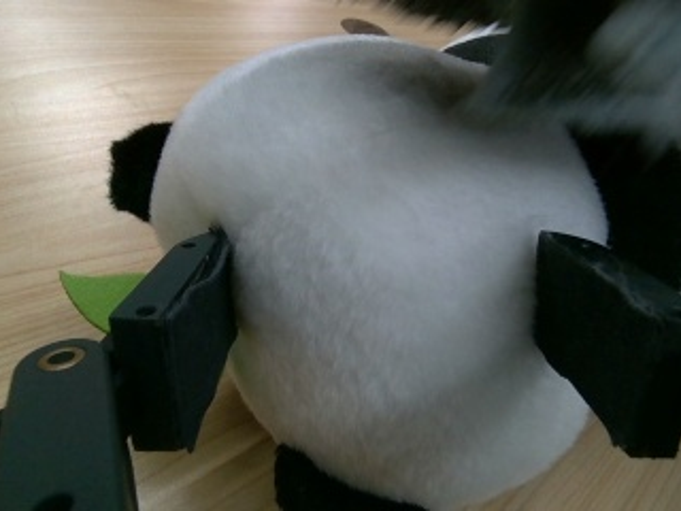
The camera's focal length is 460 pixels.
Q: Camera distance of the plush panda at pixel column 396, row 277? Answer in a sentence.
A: The range from the camera to the plush panda at pixel column 396, row 277 is 9.7 cm.
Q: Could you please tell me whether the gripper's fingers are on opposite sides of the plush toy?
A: Yes, there is one finger on each side of it.
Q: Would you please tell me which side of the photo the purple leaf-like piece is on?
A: It's on the left, but it's green, not purple.
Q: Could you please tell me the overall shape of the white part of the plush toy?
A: Rounded, like a ball
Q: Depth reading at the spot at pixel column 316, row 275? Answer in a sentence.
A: Measured from the camera, the spot at pixel column 316, row 275 is 10.0 cm away.
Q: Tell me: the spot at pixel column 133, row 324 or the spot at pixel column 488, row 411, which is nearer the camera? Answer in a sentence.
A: Checking the spot at pixel column 133, row 324 against the spot at pixel column 488, row 411, the one with less depth is the spot at pixel column 133, row 324.
